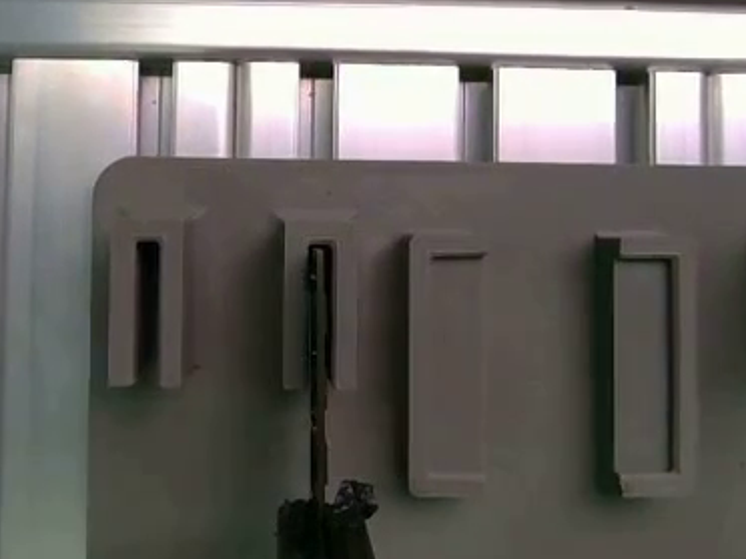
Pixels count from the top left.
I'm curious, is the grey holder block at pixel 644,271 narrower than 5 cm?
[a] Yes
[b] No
[a]

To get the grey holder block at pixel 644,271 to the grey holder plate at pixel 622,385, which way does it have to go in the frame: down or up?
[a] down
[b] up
[a]

